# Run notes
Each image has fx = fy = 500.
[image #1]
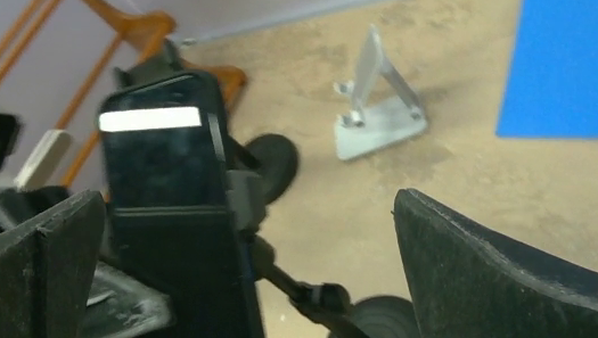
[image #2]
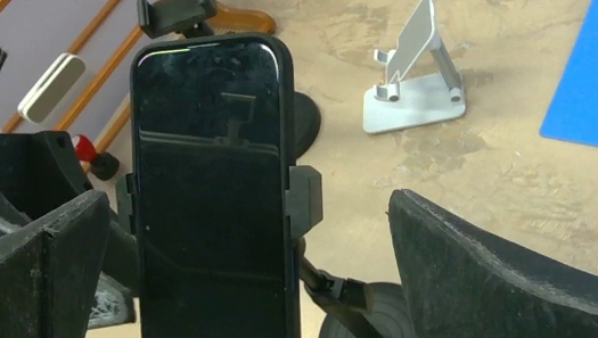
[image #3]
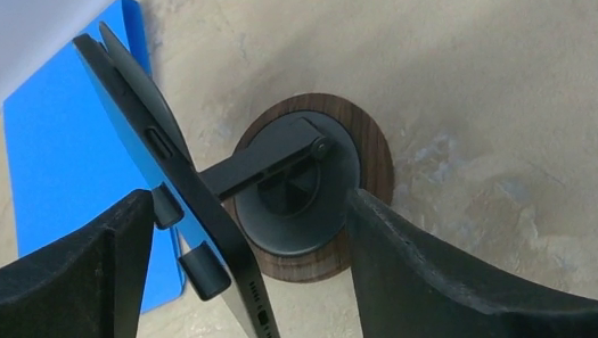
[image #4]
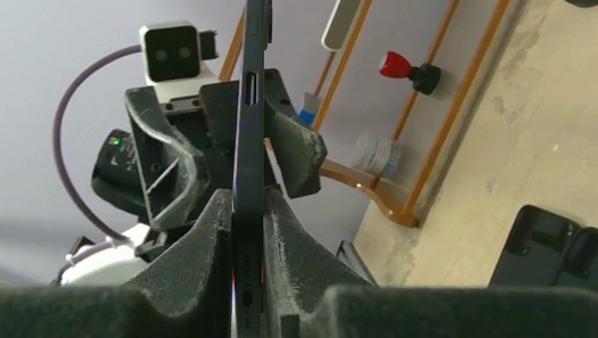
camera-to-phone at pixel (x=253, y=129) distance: 5.5 in
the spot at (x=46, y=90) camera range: 31.4 in
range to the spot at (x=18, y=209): 33.0 in
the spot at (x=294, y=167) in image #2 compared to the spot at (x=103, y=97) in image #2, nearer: the spot at (x=294, y=167) in image #2
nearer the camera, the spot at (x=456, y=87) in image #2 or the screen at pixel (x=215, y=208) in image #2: the screen at pixel (x=215, y=208) in image #2
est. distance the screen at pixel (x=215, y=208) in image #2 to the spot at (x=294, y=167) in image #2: 1.5 in
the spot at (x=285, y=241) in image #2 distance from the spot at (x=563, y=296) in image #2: 5.4 in
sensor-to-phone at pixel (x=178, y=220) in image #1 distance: 9.6 in
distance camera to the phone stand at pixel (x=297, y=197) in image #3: 9.3 in
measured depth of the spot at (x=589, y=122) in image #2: 18.2 in
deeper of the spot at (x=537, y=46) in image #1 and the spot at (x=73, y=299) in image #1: the spot at (x=537, y=46) in image #1
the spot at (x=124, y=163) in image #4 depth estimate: 15.8 in
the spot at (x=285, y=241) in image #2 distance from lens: 8.0 in
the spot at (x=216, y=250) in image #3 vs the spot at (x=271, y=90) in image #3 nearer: the spot at (x=216, y=250) in image #3
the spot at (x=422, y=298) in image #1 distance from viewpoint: 5.2 in
